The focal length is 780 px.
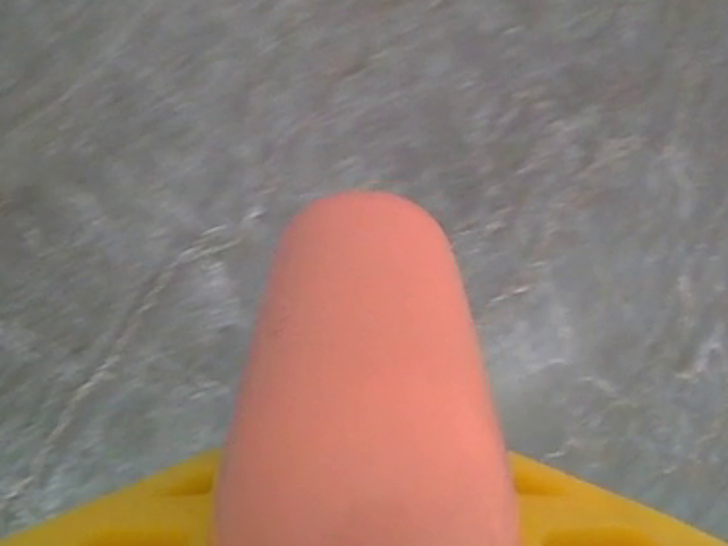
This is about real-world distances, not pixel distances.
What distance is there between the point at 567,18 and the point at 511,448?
11.8 centimetres

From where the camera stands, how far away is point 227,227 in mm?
147

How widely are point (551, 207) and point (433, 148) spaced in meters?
0.048

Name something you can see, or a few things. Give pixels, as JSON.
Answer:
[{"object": "coral case", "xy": [362, 397]}]

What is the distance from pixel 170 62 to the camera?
0.448ft

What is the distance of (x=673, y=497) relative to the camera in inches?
10.47

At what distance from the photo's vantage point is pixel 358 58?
164mm

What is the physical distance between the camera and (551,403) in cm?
21.8

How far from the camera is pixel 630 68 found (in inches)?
9.21

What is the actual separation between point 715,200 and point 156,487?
248 mm

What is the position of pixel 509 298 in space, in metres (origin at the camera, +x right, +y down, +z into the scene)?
(0.038, 0.006, 0.203)

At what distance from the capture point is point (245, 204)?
0.149 m

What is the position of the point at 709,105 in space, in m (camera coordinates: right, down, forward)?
(0.121, -0.059, 0.268)

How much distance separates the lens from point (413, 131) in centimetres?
17.7

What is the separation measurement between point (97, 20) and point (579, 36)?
141 millimetres

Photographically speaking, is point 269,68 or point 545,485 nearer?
point 545,485

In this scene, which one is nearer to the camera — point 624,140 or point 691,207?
point 624,140

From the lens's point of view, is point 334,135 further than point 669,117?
No
